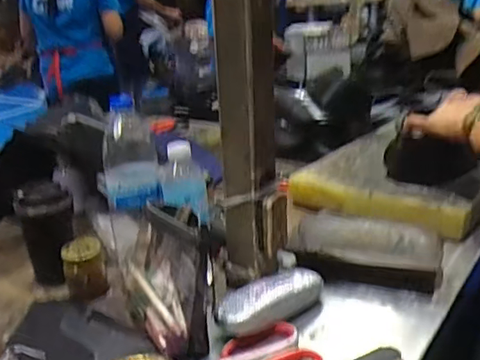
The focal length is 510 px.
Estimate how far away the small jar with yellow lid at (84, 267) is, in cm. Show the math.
Edge pixels: (79, 236), (89, 300)
Physical size ≈ 9.5 cm
Size in the image = sqrt((89 - 79)^2 + (300 - 236)^2) = 65 px
Distance = focal length * physical size / size in the image = 510 * 9.5 / 65 = 74.5 cm
